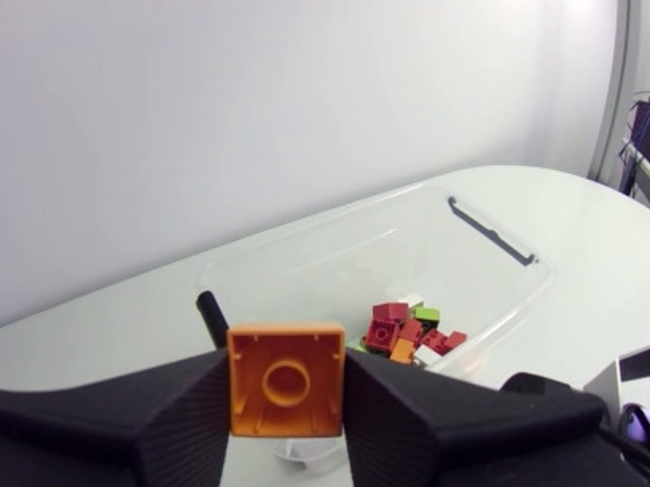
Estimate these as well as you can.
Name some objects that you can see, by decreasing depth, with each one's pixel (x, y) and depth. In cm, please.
1. clear plastic bin: [430, 242]; 40.7 cm
2. red toy block: [411, 330]; 40.3 cm
3. red toy block: [397, 312]; 40.0 cm
4. red toy block: [381, 336]; 39.9 cm
5. red toy block: [434, 339]; 39.6 cm
6. white toy block: [424, 357]; 37.1 cm

